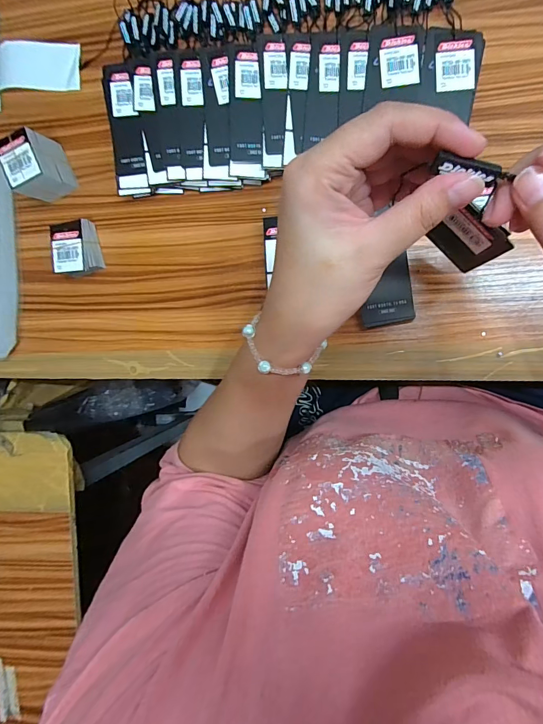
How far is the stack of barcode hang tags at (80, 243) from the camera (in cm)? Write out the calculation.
Edges: (80, 218), (80, 276)
Actual size ≈ 6.1 cm
Size in the image = 276 - 218 = 58 px
Focal length ≈ 380 px
Distance = focal length · actual size / size in the image = 380 · 6.1 / 58 = 40.0 cm
